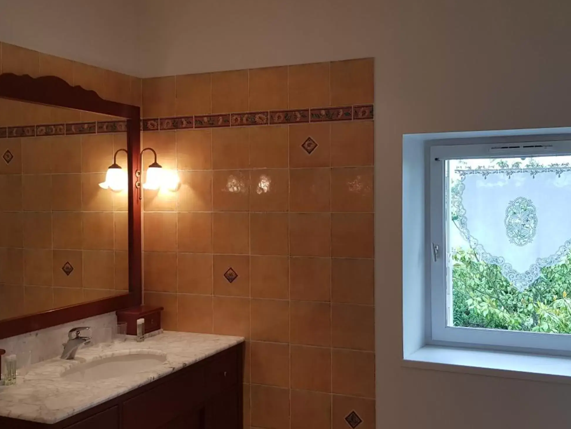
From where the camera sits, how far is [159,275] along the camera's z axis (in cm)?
333

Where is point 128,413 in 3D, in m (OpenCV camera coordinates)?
(-0.58, 0.73, 2.35)

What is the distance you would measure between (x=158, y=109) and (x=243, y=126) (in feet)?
1.69

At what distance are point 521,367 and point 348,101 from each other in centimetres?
139

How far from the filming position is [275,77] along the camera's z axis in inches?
120

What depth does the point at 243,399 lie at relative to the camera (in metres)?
3.14

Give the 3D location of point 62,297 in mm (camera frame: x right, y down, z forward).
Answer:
(-983, 364, 2813)

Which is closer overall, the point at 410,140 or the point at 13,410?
the point at 13,410

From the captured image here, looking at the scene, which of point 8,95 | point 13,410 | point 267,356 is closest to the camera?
point 13,410

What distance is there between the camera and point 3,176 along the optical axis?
99.9 inches

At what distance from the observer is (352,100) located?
2885mm

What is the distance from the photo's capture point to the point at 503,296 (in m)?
2.96

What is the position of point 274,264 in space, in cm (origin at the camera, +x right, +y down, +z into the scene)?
(-5, 24, 306)

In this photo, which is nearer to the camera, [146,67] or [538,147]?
[538,147]

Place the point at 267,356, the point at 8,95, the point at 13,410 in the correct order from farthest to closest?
1. the point at 267,356
2. the point at 8,95
3. the point at 13,410

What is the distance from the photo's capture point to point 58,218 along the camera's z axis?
2821 millimetres

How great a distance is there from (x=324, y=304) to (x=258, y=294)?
1.14ft

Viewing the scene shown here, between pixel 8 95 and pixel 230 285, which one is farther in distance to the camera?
pixel 230 285

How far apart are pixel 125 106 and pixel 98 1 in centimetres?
51

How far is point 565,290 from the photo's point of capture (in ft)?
9.32

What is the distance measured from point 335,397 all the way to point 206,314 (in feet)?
2.55

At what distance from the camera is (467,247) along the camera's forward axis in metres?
3.02

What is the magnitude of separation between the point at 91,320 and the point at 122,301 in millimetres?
219
